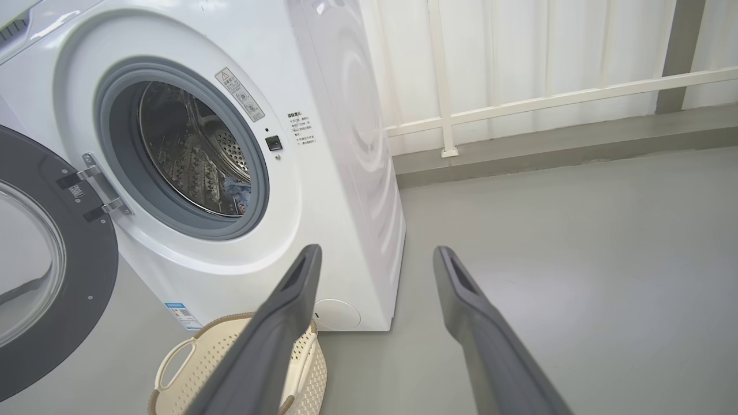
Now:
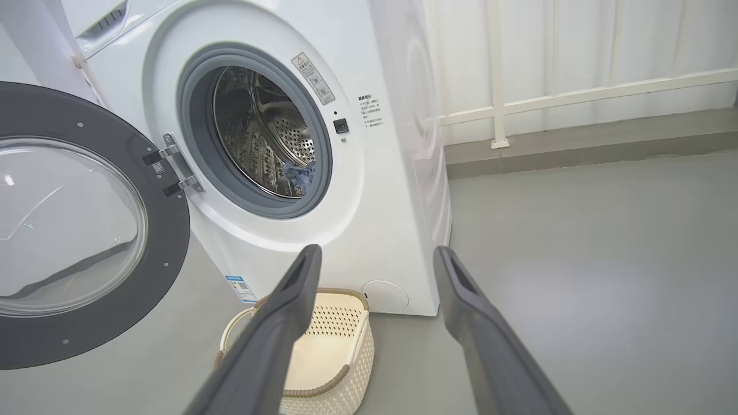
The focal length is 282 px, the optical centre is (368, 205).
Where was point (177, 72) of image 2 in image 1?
[93, 87]
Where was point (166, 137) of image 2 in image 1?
[85, 157]
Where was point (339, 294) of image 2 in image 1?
hidden
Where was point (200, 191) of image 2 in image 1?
[129, 214]
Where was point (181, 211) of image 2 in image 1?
[106, 237]
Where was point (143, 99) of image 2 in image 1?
[57, 116]
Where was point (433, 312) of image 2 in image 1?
[386, 327]
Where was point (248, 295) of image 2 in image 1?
[191, 322]
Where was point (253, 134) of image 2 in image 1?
[193, 148]
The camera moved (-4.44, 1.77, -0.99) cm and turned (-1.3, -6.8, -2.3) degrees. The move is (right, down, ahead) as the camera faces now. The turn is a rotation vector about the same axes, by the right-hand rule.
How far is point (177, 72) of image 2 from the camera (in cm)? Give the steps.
Same point in image 1: (93, 87)
Lens distortion: too large to triangulate
Depth ≈ 47.9 cm
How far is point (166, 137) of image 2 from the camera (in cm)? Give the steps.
Same point in image 1: (85, 157)
Lens distortion: too large to triangulate
Depth ≈ 56.3 cm
